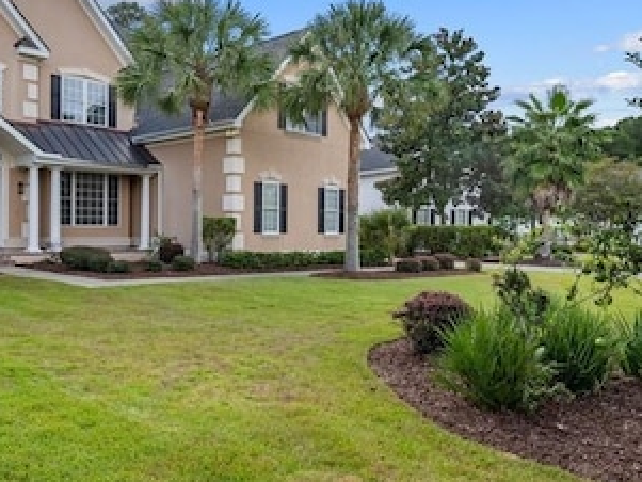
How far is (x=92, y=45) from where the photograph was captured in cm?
2083

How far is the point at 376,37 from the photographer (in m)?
18.0

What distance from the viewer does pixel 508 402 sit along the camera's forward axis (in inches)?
220

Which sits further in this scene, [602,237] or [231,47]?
[231,47]

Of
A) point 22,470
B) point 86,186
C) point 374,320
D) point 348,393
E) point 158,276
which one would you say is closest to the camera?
point 22,470

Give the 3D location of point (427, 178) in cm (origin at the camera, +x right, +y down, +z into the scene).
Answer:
(520, -324, 3490)

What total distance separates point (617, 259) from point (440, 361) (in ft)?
7.79

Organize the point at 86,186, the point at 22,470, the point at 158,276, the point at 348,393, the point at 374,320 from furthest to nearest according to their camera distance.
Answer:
the point at 86,186 → the point at 158,276 → the point at 374,320 → the point at 348,393 → the point at 22,470

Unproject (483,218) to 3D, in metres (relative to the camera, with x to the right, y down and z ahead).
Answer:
(10.30, -1.50, 45.54)

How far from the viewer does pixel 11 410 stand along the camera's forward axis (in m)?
4.93

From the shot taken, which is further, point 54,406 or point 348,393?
point 348,393

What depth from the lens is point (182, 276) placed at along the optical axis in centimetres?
1633

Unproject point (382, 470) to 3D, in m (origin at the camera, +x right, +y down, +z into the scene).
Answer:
(0.37, 1.49, 4.41)

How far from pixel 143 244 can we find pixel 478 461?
1798 centimetres

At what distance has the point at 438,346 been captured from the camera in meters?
7.38

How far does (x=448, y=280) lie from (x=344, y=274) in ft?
9.00

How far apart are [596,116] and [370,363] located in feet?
85.7

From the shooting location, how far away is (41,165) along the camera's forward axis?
17.8 meters

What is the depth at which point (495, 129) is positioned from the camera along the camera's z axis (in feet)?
124

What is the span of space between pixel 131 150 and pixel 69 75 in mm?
3085

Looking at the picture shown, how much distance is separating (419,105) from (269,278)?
6241 mm

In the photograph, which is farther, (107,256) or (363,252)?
(363,252)

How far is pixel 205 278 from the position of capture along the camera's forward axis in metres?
16.0
